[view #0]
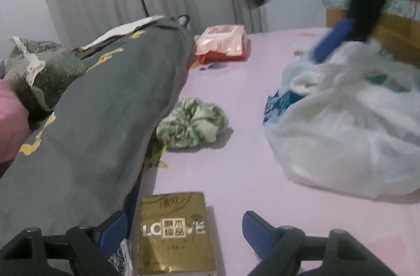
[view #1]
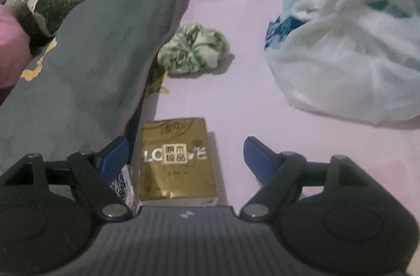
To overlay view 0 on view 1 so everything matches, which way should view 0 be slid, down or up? up
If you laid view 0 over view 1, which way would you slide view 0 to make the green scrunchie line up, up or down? up
